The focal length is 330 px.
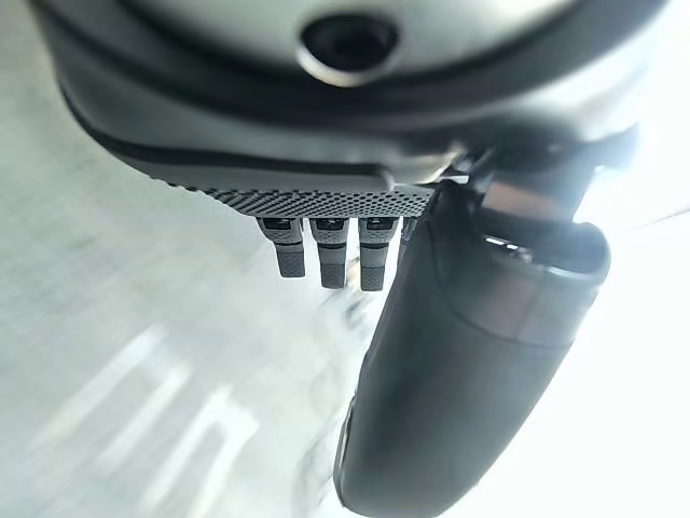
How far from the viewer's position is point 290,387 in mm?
1052

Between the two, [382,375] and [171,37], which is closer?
[171,37]

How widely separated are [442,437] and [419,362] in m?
0.02

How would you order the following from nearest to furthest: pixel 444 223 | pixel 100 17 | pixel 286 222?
pixel 100 17
pixel 444 223
pixel 286 222

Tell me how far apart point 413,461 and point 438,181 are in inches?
2.52

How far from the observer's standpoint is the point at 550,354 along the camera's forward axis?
0.200 ft

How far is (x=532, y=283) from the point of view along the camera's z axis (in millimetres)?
53

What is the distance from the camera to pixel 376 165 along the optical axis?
5.5cm

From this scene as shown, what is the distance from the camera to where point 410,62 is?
1.58 inches

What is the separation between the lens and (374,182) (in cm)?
6.0

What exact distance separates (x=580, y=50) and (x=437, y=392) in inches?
2.40

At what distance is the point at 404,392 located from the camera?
73mm

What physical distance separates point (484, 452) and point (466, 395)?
0.68 inches

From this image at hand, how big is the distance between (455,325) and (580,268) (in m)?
0.02

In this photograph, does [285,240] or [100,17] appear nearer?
[100,17]

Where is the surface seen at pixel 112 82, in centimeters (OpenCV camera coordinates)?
(-3.2, -2.5, 4.2)

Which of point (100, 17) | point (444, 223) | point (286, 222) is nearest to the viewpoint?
point (100, 17)

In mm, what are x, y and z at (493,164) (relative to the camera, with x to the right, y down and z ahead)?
(22, -18, 53)

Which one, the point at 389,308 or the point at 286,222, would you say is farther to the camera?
the point at 286,222

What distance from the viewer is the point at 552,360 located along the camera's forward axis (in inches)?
2.44

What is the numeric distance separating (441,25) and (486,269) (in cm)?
3.5

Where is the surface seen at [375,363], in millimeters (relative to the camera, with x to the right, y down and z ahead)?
(4, 22, 77)

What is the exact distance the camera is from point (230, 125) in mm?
48
